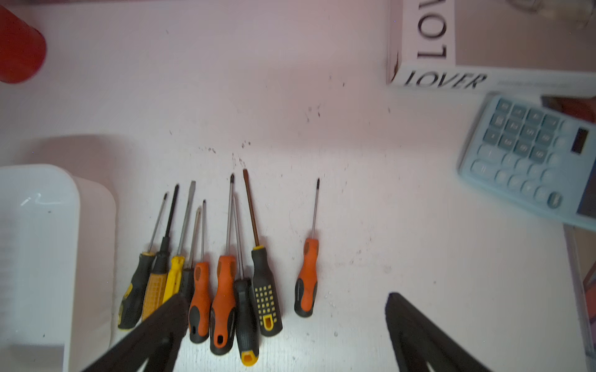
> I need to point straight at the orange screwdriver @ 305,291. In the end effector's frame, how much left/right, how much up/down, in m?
The alignment correction needed for the orange screwdriver @ 305,291 in gripper coordinates is 0.016 m to the right and 0.121 m down.
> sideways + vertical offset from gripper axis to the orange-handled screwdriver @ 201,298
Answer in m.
Move 0.105 m to the left and 0.132 m down.
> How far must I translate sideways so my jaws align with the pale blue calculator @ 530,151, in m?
About 0.290 m to the right.
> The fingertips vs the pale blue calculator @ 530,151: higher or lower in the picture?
In the picture, the fingertips appear lower than the pale blue calculator @ 530,151.
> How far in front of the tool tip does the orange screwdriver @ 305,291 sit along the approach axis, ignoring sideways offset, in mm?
Around 102 mm forward.
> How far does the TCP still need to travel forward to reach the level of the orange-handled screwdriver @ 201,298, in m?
It's 0.100 m.
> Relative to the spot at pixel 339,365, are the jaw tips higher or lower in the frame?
The jaw tips are higher in the frame.
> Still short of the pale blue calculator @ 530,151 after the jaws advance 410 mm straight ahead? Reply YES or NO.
NO
